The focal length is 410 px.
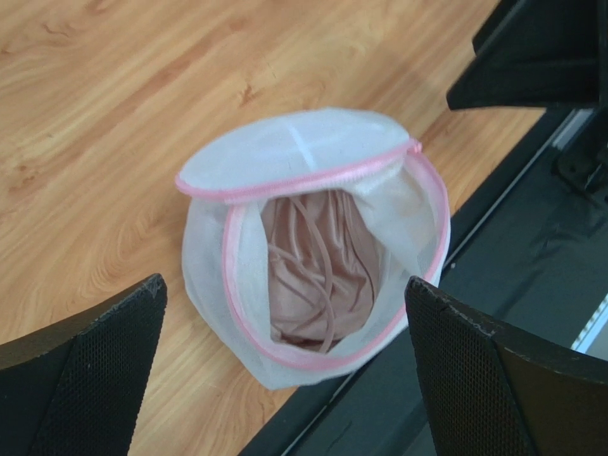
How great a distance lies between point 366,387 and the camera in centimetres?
31.9

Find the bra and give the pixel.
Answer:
(318, 266)

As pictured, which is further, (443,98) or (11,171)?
(443,98)

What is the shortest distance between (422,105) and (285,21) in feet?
0.50

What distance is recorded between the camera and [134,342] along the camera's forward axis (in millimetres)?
115

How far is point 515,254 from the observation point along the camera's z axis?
361mm

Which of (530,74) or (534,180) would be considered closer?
(530,74)

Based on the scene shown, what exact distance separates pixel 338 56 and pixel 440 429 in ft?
1.14

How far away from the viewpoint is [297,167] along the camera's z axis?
0.23 metres

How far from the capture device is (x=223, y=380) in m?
0.31

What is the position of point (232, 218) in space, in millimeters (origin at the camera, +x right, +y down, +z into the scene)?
(-40, -5, 229)

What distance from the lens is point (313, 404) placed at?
1.029 feet

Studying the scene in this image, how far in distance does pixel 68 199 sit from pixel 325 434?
27.2 cm

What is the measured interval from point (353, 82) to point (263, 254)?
0.709ft

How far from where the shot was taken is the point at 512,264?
35.8cm

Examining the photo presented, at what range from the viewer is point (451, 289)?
34.7 cm

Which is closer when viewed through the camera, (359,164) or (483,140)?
(359,164)

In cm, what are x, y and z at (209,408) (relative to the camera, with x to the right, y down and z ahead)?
(-7.1, 13.4, 30.1)
